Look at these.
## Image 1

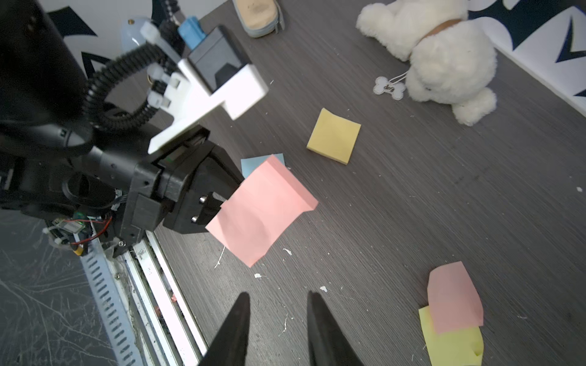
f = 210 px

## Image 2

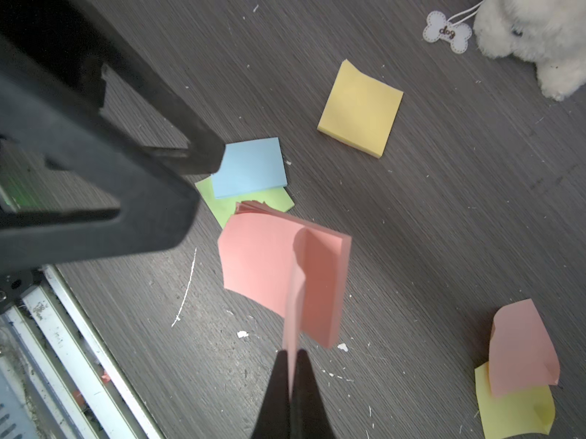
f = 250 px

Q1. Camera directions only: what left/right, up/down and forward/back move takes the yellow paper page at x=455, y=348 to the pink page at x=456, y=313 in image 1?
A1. 0.00 m right, 0.04 m up, 0.00 m back

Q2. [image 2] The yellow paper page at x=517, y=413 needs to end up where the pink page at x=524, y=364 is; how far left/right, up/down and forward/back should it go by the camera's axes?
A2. 0.00 m right, 0.05 m up, 0.01 m back

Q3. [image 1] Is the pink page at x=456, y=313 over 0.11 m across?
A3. No

